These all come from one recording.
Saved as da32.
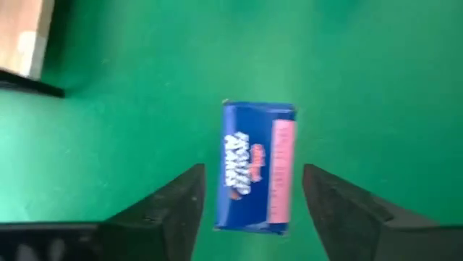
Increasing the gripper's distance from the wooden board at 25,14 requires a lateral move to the right.
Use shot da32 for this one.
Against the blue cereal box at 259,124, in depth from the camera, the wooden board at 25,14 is farther.
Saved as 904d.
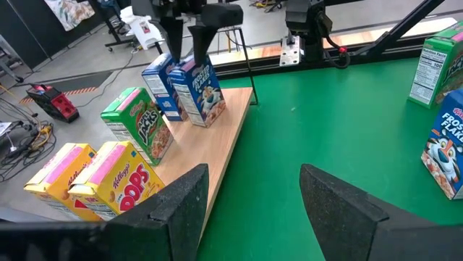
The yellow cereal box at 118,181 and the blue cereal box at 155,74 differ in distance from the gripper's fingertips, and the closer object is the yellow cereal box.
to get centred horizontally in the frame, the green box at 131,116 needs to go right.
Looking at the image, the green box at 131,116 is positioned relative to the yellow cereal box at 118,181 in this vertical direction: up.
